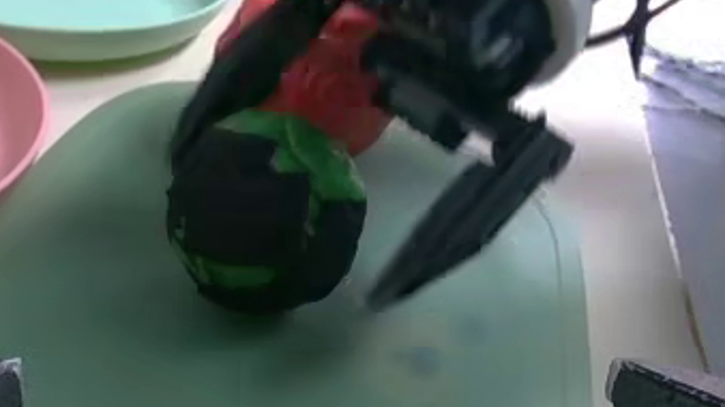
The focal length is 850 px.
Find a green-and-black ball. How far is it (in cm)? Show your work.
Location: (267, 193)
Opposite edges: (267, 112), (267, 313)
Size in pixels = 313 - 112 = 201 px
Physical size ≈ 5.8 cm
Distance = focal length · physical size / size in pixels = 850 · 5.8 / 201 = 24.5 cm
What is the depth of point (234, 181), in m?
0.23
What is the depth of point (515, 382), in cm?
26.8
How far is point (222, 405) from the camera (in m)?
0.24
